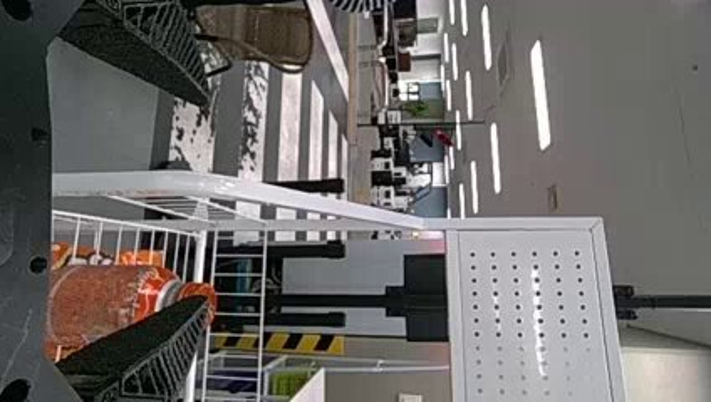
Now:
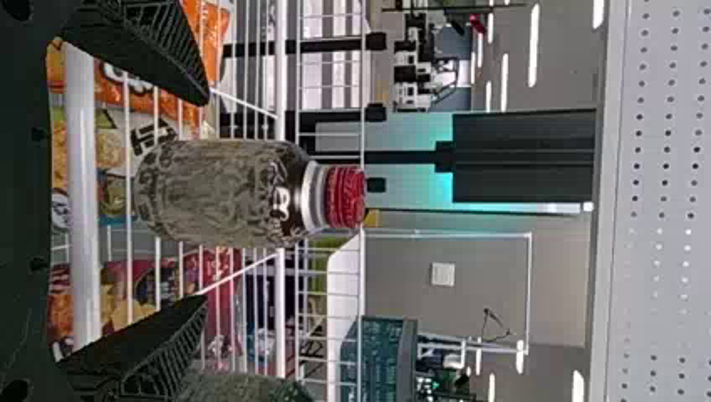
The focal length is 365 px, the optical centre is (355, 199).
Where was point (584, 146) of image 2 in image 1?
hidden
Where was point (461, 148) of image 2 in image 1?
[411, 292]
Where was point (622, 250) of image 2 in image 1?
out of view
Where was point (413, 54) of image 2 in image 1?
[389, 160]
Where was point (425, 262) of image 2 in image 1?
[392, 390]
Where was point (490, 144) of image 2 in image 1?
[436, 289]
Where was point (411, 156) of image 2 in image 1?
[363, 301]
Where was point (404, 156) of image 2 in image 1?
[357, 300]
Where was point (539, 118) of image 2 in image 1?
hidden
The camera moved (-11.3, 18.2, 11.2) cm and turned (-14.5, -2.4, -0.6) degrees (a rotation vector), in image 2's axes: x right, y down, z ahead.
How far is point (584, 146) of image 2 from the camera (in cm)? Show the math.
Same point in image 1: hidden, so can't triangulate
Depth by eye ≈ 123.0 cm
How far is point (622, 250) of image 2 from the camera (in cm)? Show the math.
Same point in image 1: out of view, so can't triangulate
Depth by eye ≈ 36.0 cm
